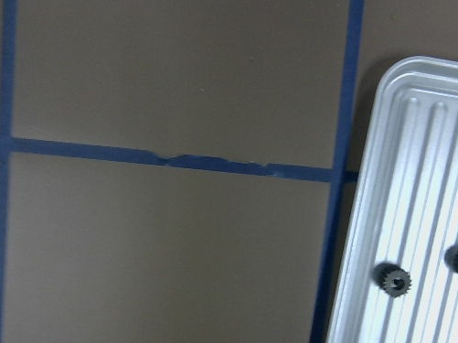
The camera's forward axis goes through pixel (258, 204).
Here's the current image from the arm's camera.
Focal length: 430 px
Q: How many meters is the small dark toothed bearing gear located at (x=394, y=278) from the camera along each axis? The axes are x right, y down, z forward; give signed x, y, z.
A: (0.099, 0.053, 0.309)
